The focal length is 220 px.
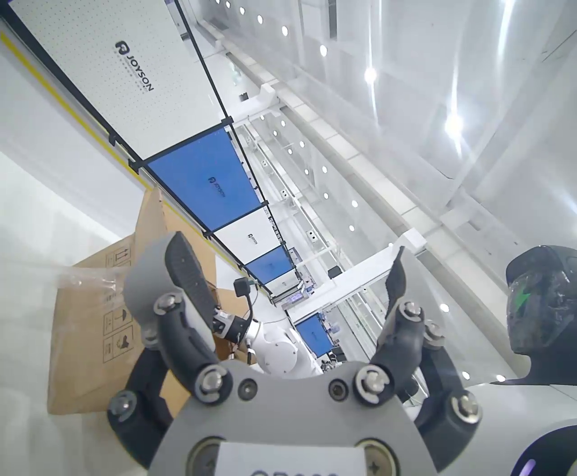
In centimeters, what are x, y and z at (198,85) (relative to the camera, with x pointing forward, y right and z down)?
(200.3, -92.3, -146.5)

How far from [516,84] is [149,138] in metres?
6.100

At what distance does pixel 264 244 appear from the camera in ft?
15.102

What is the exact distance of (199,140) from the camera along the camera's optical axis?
7.890 feet

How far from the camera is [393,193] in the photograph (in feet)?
23.727

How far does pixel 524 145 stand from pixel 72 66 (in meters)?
6.869

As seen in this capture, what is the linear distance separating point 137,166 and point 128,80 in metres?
0.851

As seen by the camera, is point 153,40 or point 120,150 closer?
point 153,40

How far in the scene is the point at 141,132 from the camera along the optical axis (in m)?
2.071

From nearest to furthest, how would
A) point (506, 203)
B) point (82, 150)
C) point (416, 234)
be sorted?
point (82, 150) < point (506, 203) < point (416, 234)

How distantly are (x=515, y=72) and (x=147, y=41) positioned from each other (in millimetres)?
5752

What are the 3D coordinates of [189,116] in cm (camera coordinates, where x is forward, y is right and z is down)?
(216.6, -108.2, -125.6)

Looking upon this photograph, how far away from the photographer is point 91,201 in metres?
1.420

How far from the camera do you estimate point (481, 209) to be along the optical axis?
216.46 inches

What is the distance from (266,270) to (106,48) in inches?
186.80

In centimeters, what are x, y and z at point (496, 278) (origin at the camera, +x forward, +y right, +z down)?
(578.6, 573.0, 114.6)

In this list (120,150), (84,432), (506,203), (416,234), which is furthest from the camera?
(416,234)

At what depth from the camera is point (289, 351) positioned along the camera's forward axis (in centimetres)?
47.2

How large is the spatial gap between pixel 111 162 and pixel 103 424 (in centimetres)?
231.9

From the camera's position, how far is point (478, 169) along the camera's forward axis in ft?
16.652

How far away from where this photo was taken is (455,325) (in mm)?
6659

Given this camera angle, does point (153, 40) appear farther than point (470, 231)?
No
